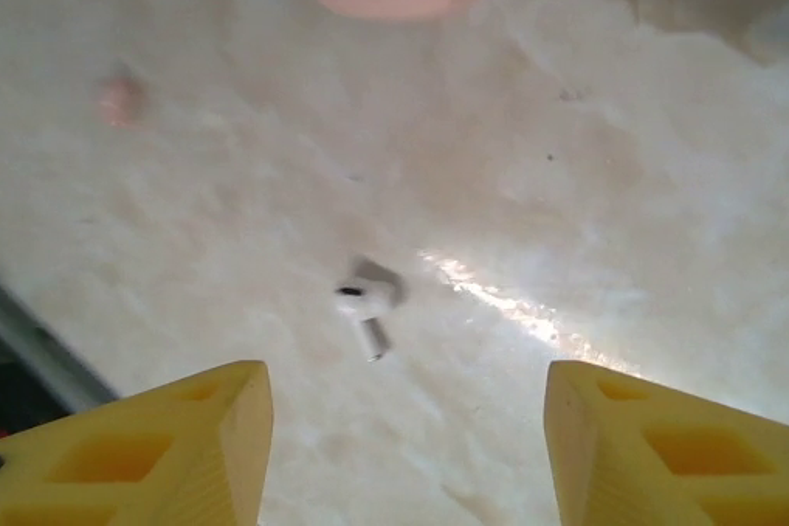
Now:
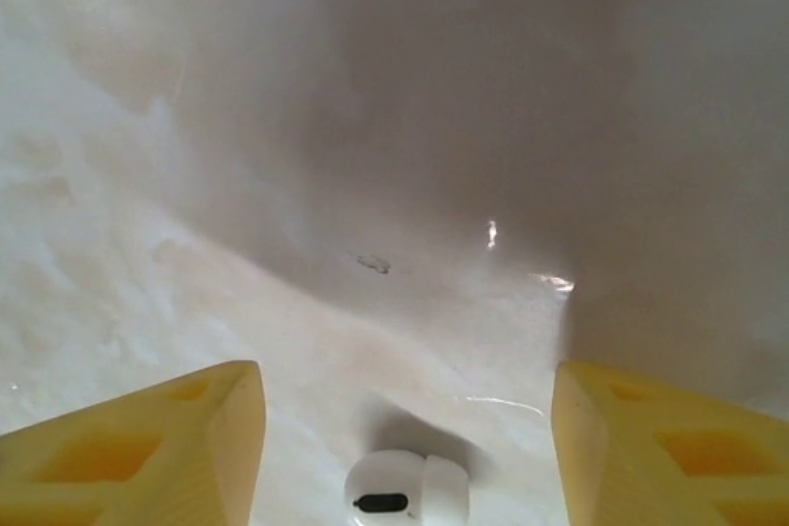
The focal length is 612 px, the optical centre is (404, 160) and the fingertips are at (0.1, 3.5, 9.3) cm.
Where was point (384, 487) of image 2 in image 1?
[353, 287]
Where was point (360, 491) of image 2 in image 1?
[340, 286]
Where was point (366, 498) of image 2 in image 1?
[343, 289]
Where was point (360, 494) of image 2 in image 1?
[340, 287]
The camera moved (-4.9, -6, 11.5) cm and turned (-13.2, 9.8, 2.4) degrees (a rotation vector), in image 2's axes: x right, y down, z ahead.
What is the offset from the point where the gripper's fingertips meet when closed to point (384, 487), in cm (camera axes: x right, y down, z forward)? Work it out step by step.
In image 1: (353, 287)
Lens distortion: small
With the camera's turn undone = (353, 287) rotated by (13.2, -9.8, -2.4) degrees = (249, 150)
Parallax in y = 150 - 487 = -337 px
Pixels from centre = 150 - 160 = -10 px
Depth = (focal length * move down - pixels from centre * move ahead) / parallax = (612 * (-6) - (-10) * 11.5) / (-337) = (-3672 - (-115)) / (-337) = -3557 / (-337) = 10.6 cm
Right of the camera = (x - centre x) * depth / focal length = (384 - 404) * 10.6 / 612 = -0.3 cm
Down from the camera = (y - centre y) * depth / focal length = (487 - 160) * 10.6 / 612 = 5.7 cm
Offset = (right, down, depth) - fingertips = (-0.3, 5.7, 10.6) - (0.1, 3.5, 9.3) = (-0.4, 2.2, 1.3) cm
Between the fingers? no
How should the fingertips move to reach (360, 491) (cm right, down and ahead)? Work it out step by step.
In image 1: (340, 286)
Lens distortion: small
With the camera's turn undone = (340, 286) rotated by (13.2, -9.8, -2.4) degrees = (236, 150)
Parallax in y = 150 - 491 = -341 px
Pixels from centre = 150 - 160 = -10 px
Depth = (focal length * move down - pixels from centre * move ahead) / parallax = (612 * (-6) - (-10) * 11.5) / (-341) = (-3672 - (-115)) / (-341) = -3557 / (-341) = 10.4 cm
Right of the camera = (x - centre x) * depth / focal length = (360 - 404) * 10.4 / 612 = -0.7 cm
Down from the camera = (y - centre y) * depth / focal length = (491 - 160) * 10.4 / 612 = 5.6 cm
Offset = (right, down, depth) - fingertips = (-0.7, 5.6, 10.4) - (0.1, 3.5, 9.3) = (-0.8, 2.1, 1.1) cm
Between the fingers? no
